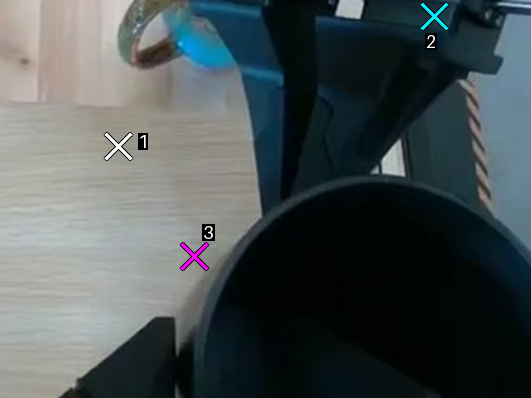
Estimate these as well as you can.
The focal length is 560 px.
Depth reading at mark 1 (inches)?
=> 9.5in
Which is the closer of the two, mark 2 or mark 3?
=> mark 2
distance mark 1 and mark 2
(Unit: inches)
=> 5.6in
